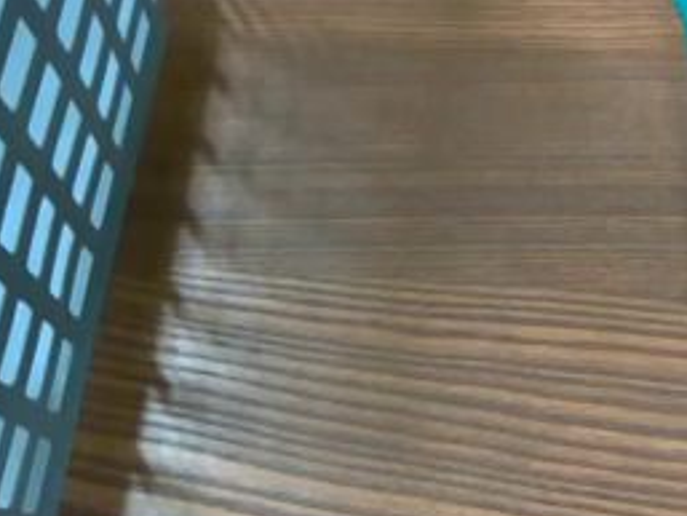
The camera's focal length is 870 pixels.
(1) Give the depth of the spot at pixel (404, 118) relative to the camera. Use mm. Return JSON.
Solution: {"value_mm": 398}
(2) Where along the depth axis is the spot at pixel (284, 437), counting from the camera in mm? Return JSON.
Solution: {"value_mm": 353}
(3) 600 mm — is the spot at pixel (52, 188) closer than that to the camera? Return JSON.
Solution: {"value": true}
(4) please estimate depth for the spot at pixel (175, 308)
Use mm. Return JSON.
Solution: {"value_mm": 381}
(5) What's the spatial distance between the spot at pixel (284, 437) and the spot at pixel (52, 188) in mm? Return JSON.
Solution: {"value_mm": 135}
